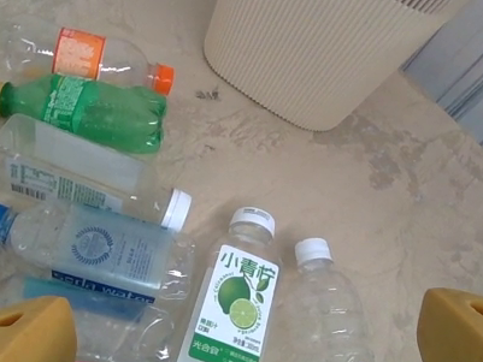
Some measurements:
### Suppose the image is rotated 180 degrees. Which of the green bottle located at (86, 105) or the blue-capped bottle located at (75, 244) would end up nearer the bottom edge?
the green bottle

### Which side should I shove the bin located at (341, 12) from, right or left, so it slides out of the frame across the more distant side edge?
right

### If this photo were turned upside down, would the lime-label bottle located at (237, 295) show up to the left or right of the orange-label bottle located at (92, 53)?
left

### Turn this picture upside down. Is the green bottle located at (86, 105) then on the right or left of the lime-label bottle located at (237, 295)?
right

